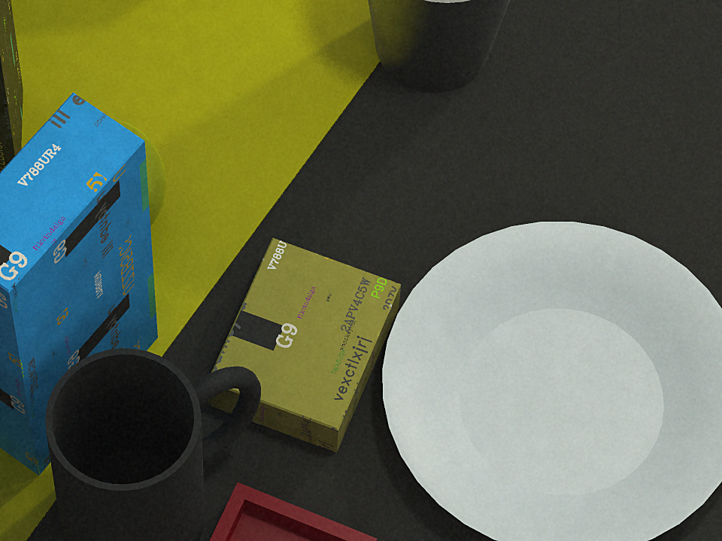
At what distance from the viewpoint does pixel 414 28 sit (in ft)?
4.762

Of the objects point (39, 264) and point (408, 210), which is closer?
point (39, 264)

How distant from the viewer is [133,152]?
4.185 feet

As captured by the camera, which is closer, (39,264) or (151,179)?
(39,264)

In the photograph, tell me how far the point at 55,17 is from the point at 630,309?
0.327 metres

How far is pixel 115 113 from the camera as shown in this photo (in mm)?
1508

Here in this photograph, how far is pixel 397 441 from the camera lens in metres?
1.409

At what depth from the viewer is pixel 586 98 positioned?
4.991 ft

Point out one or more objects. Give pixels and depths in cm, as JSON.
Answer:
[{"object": "plate", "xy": [559, 385], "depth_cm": 144.6}, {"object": "mug", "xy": [137, 441], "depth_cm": 141.3}]

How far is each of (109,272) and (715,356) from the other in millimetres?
300

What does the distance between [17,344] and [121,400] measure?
9.4 cm

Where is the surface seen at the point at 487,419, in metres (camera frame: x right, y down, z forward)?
(0.060, 0.071, 1.437)

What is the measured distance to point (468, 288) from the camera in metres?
1.455

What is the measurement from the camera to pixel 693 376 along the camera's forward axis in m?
1.442

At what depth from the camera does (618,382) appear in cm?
144.8

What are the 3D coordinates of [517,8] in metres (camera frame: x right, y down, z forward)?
(0.080, -0.133, 1.544)

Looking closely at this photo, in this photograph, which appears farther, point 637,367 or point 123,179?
point 637,367

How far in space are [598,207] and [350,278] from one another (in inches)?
5.40
